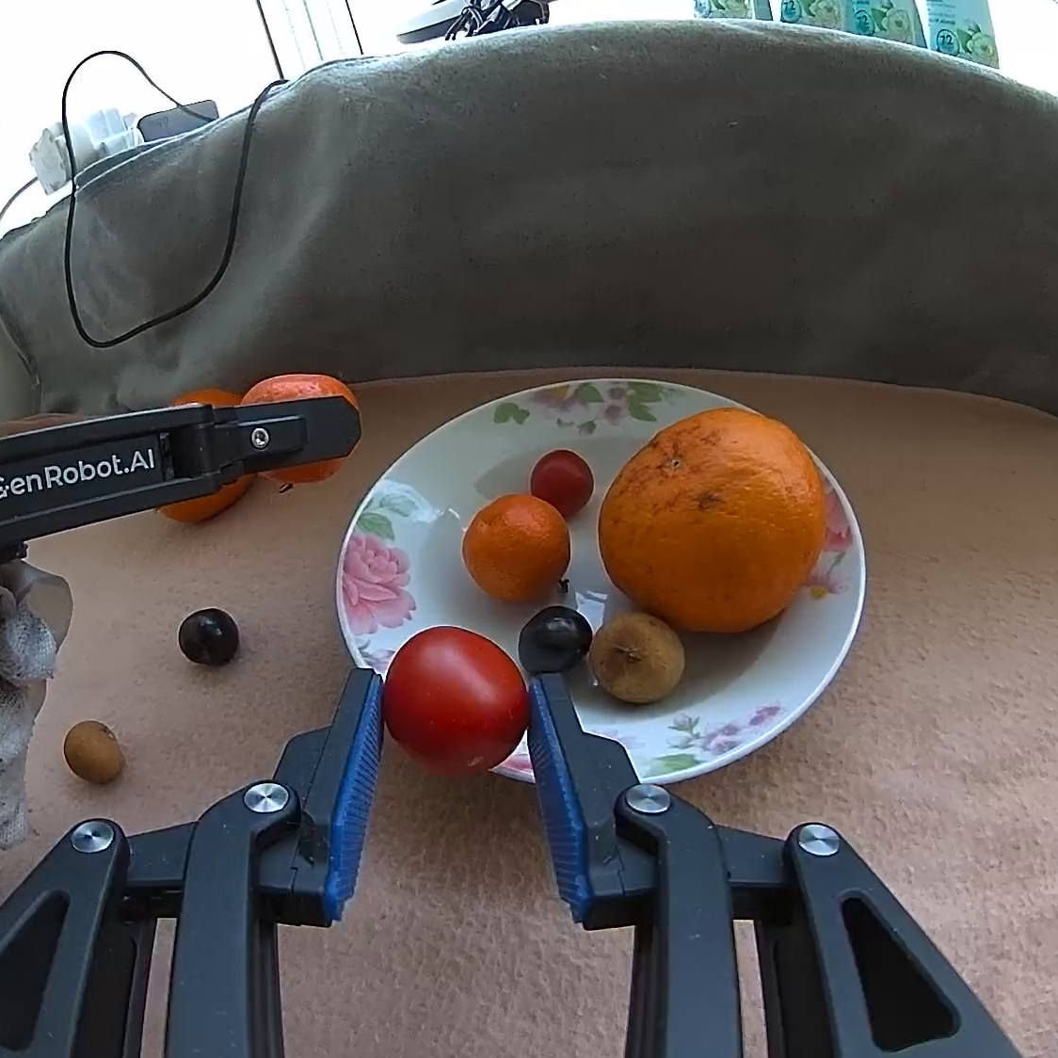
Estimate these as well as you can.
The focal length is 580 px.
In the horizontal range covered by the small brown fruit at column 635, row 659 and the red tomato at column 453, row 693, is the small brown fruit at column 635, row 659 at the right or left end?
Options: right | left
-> right
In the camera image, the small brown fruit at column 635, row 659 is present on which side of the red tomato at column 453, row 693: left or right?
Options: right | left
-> right
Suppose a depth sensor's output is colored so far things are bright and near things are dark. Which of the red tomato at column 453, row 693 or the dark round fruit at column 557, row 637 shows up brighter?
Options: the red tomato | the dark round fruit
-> the dark round fruit
